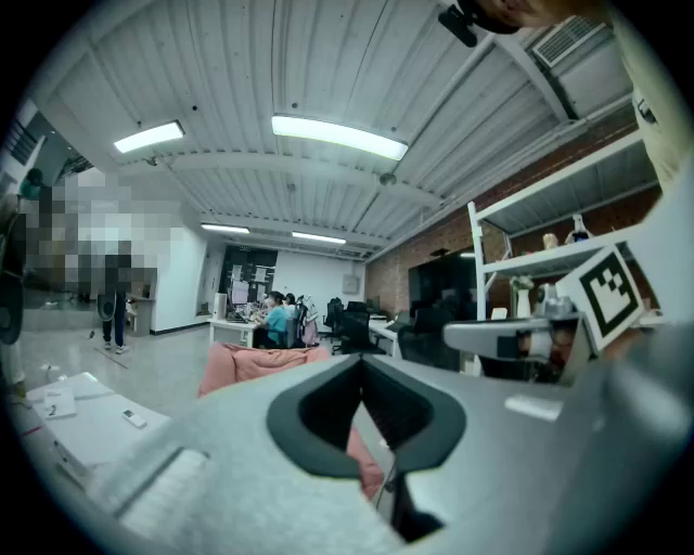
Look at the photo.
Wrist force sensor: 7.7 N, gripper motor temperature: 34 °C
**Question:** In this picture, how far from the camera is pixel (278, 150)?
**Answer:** 1.64 m

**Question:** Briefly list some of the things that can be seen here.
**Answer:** Ceiling lights, shelves, desks, chairs, people, brick wall

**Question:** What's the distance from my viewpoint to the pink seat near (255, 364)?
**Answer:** 0.68 m

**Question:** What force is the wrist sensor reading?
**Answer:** The wrist force sensor reads 7.7 N.

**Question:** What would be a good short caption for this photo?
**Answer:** Fisheye view of a busy open office

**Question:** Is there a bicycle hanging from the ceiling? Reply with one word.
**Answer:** No

